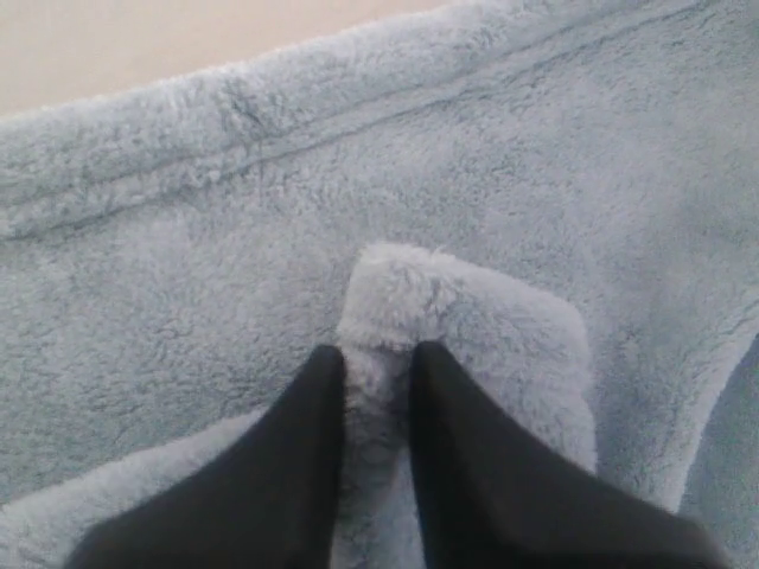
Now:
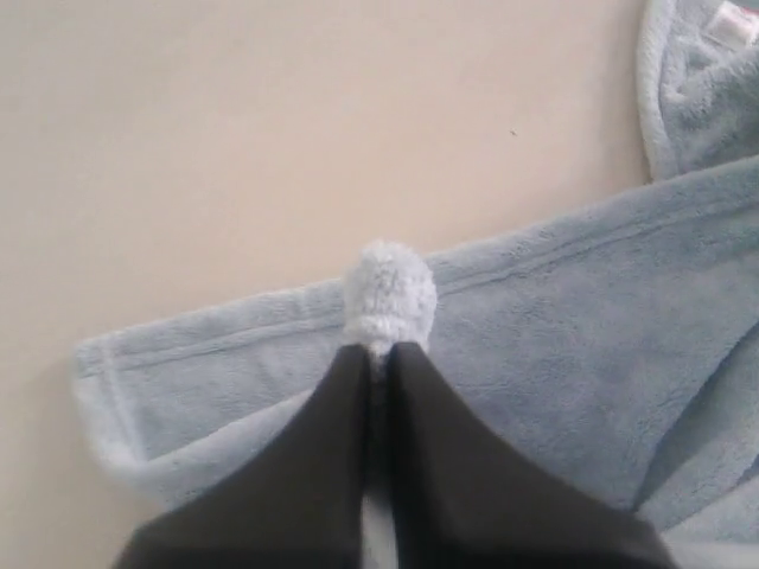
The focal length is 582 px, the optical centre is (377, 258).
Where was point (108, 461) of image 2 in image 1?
out of view
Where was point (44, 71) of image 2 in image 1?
out of view
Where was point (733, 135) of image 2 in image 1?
out of view
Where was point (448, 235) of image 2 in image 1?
[338, 3]
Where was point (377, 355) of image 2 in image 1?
moved
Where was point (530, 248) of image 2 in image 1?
[502, 35]
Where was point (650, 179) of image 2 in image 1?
out of view
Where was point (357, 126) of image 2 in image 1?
out of view
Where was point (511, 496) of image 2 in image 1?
on the gripper
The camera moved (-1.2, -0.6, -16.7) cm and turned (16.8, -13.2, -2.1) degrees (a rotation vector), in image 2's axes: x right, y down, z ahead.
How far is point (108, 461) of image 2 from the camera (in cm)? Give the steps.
Same point in image 1: out of view, so can't triangulate
Depth by eye ≈ 28.0 cm
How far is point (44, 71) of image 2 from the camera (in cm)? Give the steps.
Same point in image 1: out of view, so can't triangulate
Depth by eye ≈ 35.2 cm
